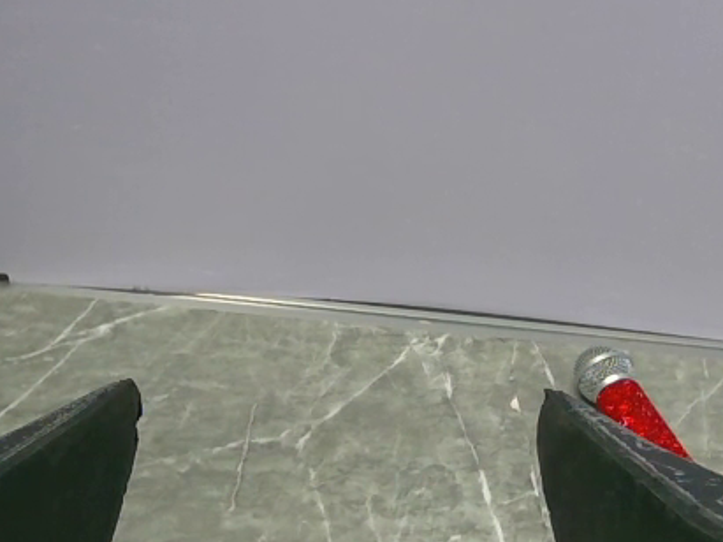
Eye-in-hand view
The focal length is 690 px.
**Question:** What's the camera depth reading for point <219, 321>? No need to be exact.
**Answer:** 25 in

**Question:** Pick the farther one: point <540, 289> or point <634, 67>.
**Answer:** Point <540, 289>

**Question:** Compute the norm of the vector from point <540, 289> to point <219, 321>. No need to be exact.
**Answer:** 12 in

**Question:** How far away from the viewer does point <442, 148> sit? No need to be exact.
**Answer:** 24 in

**Question:** is point <377, 266> nearer to camera compared to point <708, 14>
Reply YES or NO.
**Answer:** NO

**Question:** From where this photo was taken, how far away is point <277, 127>? No need to be exact.
**Answer:** 24 in

